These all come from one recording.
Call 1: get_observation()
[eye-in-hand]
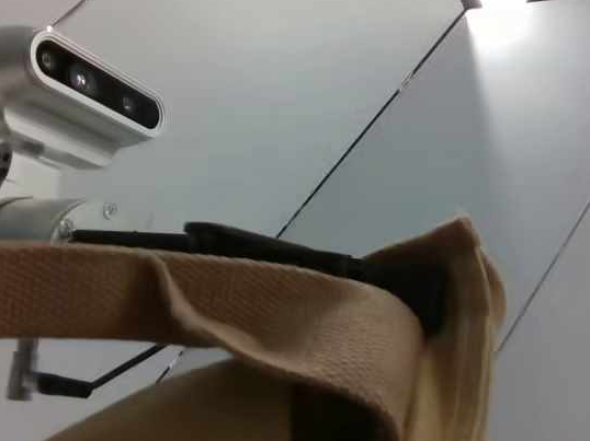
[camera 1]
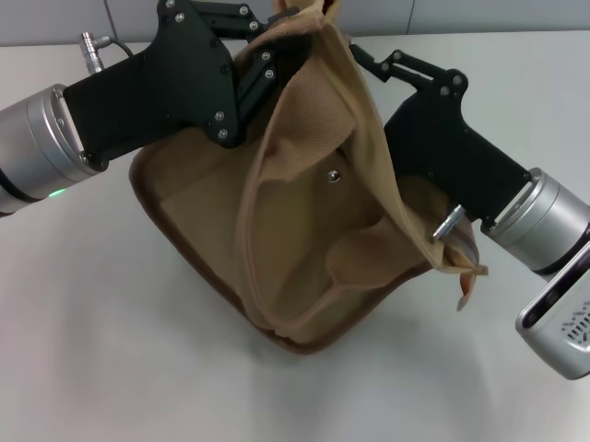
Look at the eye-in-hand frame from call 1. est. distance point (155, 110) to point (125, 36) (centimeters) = 49.4
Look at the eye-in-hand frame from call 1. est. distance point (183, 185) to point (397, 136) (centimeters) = 36.0
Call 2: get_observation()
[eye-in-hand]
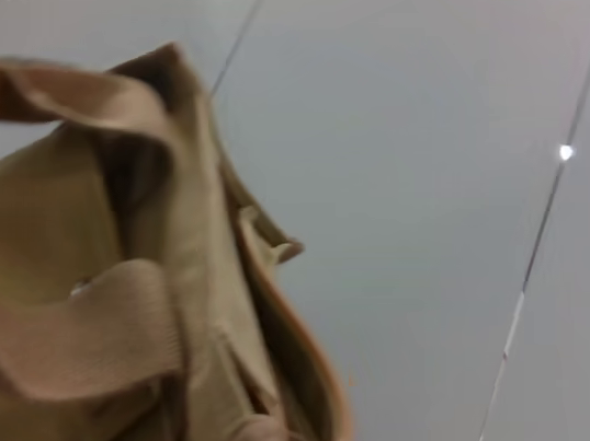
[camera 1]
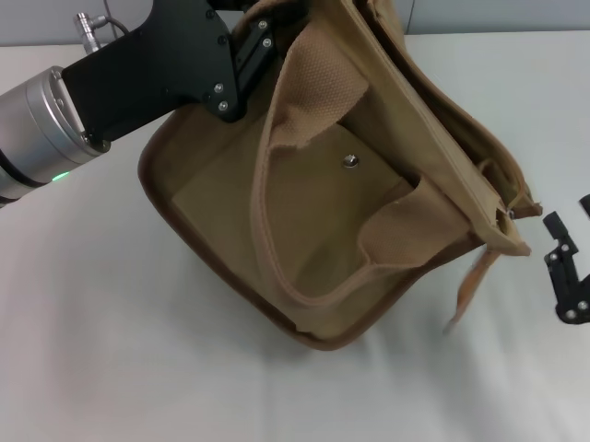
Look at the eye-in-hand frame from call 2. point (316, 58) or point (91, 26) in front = point (316, 58)
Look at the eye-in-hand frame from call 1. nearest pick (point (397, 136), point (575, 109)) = point (575, 109)
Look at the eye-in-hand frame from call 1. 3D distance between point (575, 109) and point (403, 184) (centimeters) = 23.9
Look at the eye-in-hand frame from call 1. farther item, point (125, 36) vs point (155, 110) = point (125, 36)
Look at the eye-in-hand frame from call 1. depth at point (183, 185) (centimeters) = 88.2
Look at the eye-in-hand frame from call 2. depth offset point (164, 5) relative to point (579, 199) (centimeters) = 27.6
